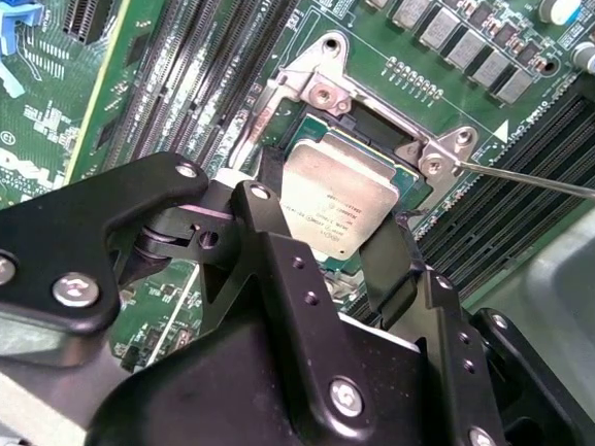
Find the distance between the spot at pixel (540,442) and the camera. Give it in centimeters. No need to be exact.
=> Close to 9 cm.
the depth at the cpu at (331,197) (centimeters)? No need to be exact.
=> 14 cm.
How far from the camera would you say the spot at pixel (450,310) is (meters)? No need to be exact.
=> Depth: 0.10 m.
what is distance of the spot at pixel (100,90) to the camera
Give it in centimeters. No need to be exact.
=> Roughly 10 cm from the viewpoint.
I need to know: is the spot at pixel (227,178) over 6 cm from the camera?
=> Yep
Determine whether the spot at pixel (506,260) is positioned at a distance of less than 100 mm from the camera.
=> Nope
